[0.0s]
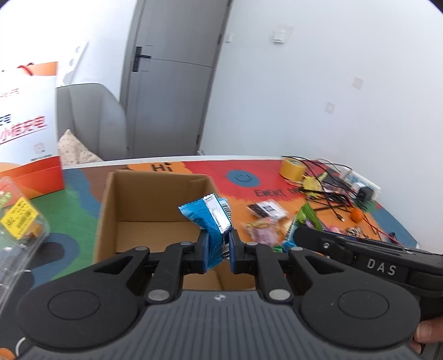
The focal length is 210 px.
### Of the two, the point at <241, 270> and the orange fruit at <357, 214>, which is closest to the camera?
the point at <241, 270>

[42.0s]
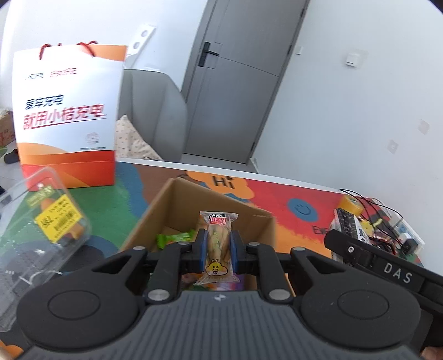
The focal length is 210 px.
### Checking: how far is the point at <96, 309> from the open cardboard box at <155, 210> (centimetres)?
~20.0 cm

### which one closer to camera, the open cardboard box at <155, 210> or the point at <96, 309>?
the point at <96, 309>

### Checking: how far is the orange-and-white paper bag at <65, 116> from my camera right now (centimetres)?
~25.4 cm

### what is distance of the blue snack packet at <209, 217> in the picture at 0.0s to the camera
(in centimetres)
~14.2 cm

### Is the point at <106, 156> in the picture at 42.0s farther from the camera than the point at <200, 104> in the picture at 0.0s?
nope

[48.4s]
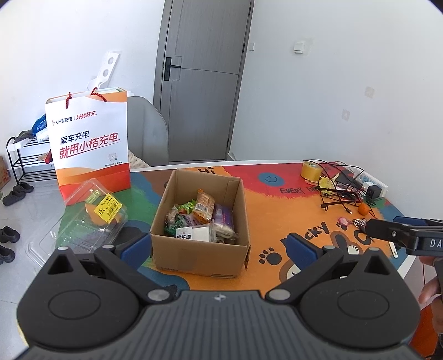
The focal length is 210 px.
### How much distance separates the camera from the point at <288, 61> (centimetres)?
~129.3 cm

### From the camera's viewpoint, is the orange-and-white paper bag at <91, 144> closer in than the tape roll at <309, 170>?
yep

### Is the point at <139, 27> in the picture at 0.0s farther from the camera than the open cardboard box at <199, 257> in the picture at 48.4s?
yep

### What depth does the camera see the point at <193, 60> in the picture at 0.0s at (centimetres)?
~169.2 cm

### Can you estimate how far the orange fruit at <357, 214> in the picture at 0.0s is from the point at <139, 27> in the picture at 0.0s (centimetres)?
~197.6 cm

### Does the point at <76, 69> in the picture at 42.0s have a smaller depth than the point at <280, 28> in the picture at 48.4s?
yep

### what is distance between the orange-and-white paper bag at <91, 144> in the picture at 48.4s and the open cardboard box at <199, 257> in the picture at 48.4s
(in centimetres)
~35.9 cm

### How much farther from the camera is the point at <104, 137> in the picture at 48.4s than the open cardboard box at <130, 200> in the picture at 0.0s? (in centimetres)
11.5 cm

